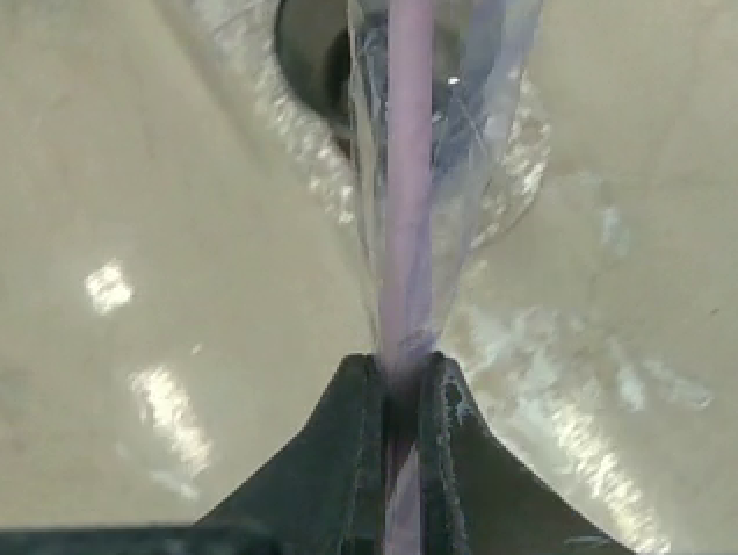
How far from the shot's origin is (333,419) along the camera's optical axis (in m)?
0.113

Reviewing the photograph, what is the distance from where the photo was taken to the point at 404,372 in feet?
0.441

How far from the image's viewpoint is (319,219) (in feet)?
1.408

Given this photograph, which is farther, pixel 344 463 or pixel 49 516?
pixel 49 516

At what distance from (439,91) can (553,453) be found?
29.8 cm

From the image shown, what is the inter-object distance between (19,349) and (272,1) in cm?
20.7

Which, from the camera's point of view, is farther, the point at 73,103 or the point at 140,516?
the point at 73,103

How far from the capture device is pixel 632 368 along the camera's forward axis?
39.4 cm

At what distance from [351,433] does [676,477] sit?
1.023 ft

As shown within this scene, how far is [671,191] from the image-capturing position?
1.345 ft

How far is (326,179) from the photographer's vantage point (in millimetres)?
431

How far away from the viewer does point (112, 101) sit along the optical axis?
1.503ft

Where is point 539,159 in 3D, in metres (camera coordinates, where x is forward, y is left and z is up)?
(0.420, -0.079, 0.055)

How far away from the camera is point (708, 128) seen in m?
0.414

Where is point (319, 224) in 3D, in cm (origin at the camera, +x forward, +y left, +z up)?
(42.9, 2.3, 2.5)

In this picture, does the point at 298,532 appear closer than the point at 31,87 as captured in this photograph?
Yes

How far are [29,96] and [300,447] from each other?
412 mm

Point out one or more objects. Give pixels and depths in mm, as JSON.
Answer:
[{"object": "slim pink toothbrush", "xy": [414, 66], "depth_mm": 115}]
